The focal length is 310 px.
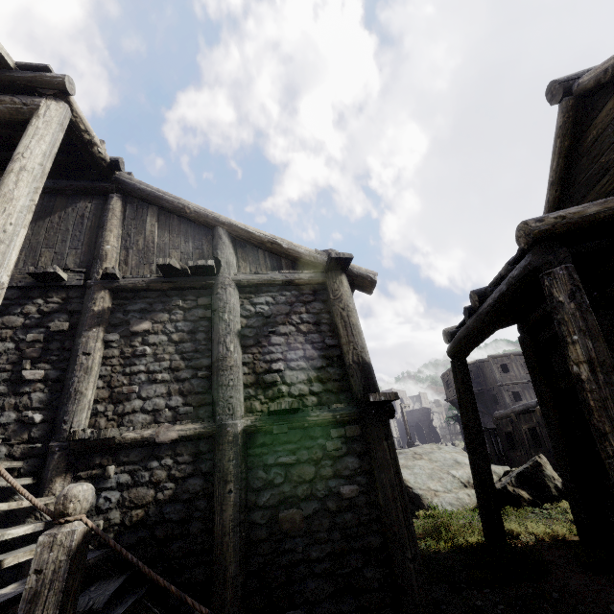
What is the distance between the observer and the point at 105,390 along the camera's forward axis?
5137 mm

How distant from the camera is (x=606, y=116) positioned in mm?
5453

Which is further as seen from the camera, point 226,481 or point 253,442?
point 253,442

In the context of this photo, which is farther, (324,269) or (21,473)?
(324,269)

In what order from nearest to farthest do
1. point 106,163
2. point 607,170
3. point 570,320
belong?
point 570,320, point 607,170, point 106,163

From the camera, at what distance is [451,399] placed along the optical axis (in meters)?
34.6

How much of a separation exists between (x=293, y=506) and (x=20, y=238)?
209 inches

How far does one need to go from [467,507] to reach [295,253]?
36.3ft

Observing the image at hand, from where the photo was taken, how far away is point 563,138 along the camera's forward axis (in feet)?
20.3

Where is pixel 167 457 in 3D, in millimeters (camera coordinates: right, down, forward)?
(-2158, 2321, 4746)

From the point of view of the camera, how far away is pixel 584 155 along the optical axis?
602cm

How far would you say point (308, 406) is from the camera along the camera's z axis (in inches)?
212

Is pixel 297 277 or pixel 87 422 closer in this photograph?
pixel 87 422

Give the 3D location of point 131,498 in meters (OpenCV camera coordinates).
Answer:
(-2.54, 2.78, 4.46)

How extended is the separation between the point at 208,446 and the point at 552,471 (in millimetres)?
12250

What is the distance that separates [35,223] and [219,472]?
645cm

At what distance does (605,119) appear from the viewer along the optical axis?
5.48 metres

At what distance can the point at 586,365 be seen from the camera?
12.3 feet

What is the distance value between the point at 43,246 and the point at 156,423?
14.8ft

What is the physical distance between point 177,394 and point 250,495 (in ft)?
6.55

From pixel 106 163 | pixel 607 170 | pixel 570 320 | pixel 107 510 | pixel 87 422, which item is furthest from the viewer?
pixel 106 163

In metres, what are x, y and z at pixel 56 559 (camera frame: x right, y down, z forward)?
(-2.00, 2.02, 2.45)

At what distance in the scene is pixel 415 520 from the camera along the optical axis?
10.1 metres
